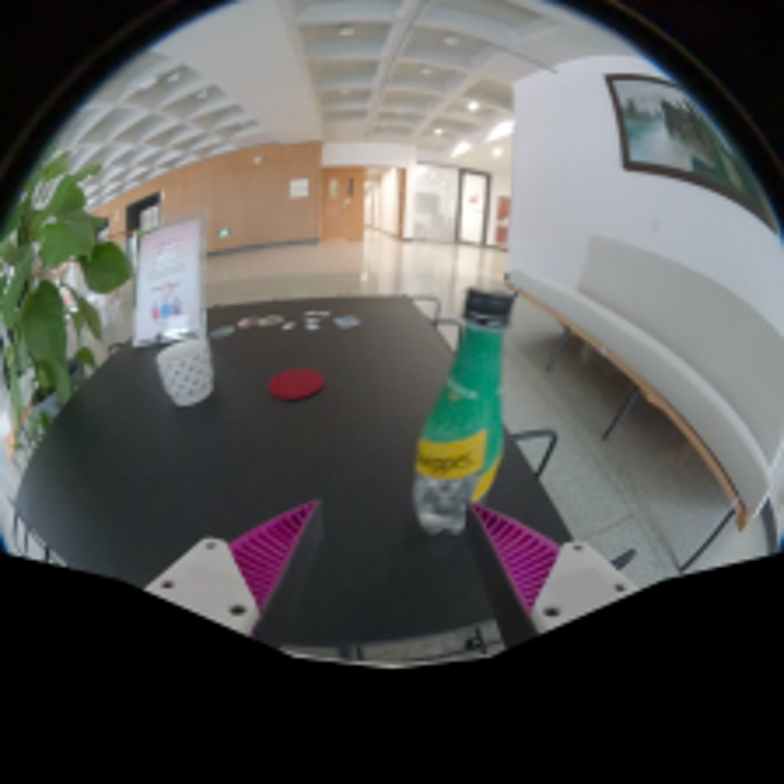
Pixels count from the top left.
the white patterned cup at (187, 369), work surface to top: 8.0cm
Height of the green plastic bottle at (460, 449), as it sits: 20.7cm
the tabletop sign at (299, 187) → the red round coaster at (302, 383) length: 708.2cm
